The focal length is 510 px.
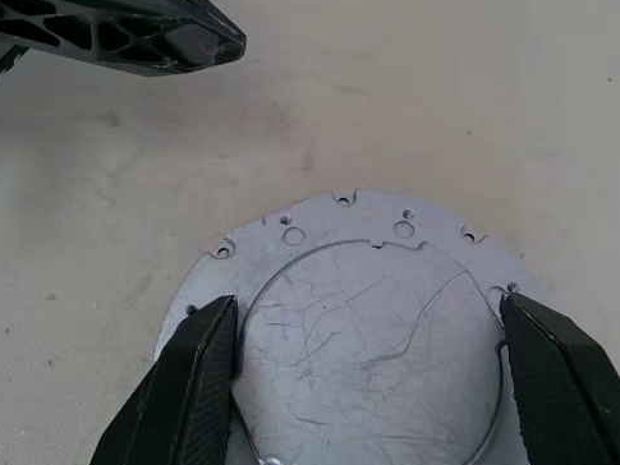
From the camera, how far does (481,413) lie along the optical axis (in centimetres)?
9.6

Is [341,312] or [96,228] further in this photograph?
[96,228]

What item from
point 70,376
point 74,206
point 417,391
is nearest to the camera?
point 417,391

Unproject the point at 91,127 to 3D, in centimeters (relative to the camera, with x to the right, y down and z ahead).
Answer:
(-7.7, -3.7, 17.8)

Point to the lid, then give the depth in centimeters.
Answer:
(372, 367), 9.9 centimeters

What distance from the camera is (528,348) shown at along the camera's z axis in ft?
0.30

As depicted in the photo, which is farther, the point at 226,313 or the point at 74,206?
the point at 74,206

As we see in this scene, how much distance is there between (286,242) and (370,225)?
0.064 ft

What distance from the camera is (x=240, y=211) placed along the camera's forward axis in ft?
0.54

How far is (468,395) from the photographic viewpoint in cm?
9.7

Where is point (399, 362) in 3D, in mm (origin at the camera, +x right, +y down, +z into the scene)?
(18, 26, 100)

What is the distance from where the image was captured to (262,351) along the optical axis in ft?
0.33

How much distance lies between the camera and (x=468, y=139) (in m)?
0.19

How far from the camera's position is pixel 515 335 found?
9.6 cm

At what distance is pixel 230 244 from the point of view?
0.12m

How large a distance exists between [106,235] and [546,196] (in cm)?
14.8

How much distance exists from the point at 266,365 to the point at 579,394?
0.183 feet

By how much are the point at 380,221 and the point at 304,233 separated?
0.058 feet
